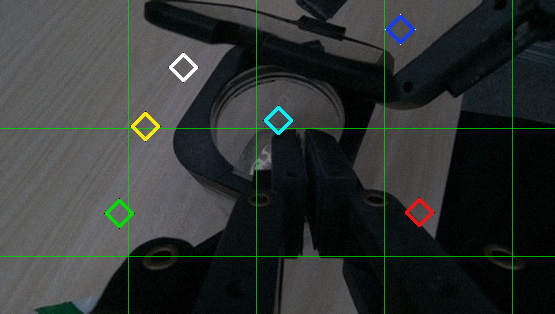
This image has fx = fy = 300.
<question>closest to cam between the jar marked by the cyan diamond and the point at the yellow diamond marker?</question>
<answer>the jar marked by the cyan diamond</answer>
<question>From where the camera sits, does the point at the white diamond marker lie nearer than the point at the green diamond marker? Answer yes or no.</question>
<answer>no</answer>
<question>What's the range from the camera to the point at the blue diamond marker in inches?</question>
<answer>10.0 in</answer>
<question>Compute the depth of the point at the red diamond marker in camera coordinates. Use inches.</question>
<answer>7.3 in</answer>
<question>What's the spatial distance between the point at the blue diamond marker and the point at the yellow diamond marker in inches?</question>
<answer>8.9 in</answer>
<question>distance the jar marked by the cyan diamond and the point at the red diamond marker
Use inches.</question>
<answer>4.8 in</answer>
